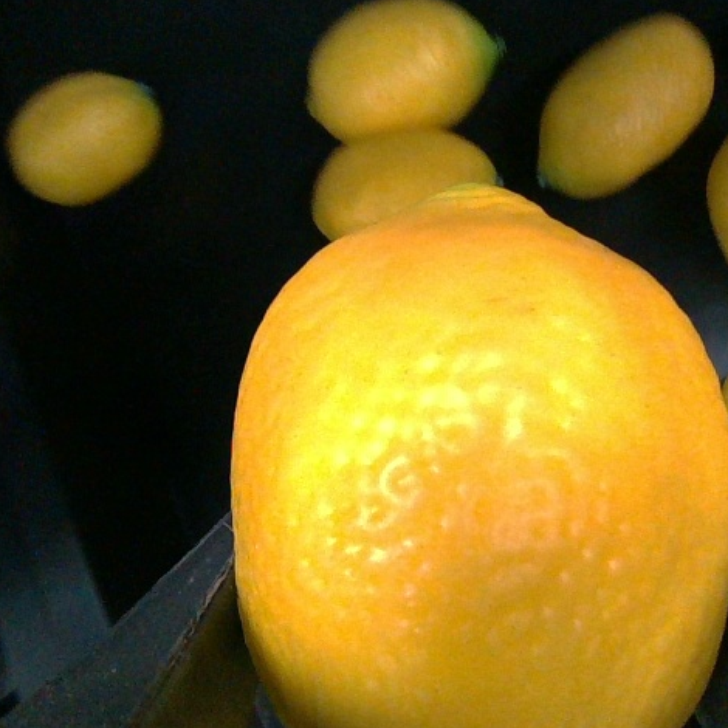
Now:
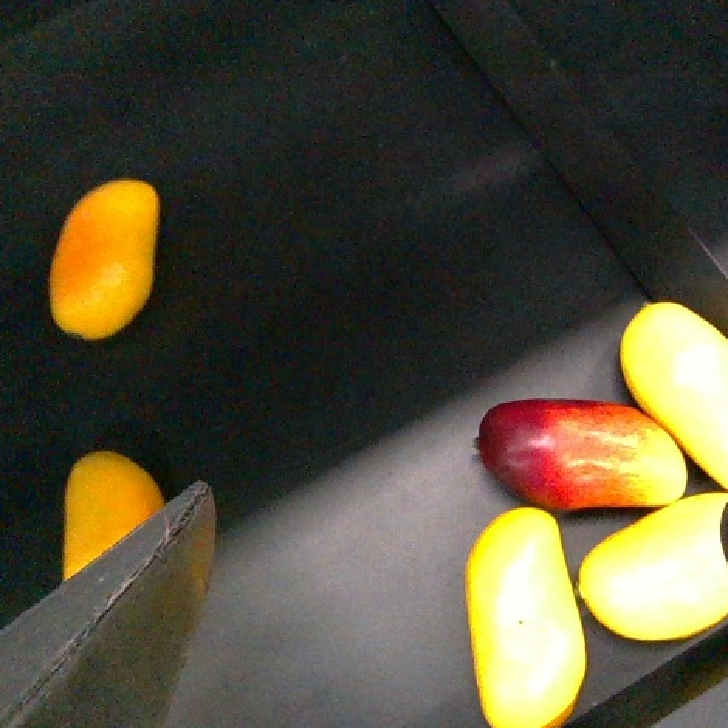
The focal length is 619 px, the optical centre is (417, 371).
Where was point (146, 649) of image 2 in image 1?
on the gripper
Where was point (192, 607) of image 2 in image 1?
on the gripper
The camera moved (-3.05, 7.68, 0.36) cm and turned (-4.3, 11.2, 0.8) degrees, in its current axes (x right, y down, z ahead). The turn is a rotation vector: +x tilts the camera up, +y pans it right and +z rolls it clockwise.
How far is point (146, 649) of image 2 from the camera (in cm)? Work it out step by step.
Same point in image 1: it moves with the camera, so can't triangulate
Depth ≈ 7.8 cm
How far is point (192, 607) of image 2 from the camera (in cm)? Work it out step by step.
Same point in image 1: it moves with the camera, so can't triangulate
Depth ≈ 9.1 cm
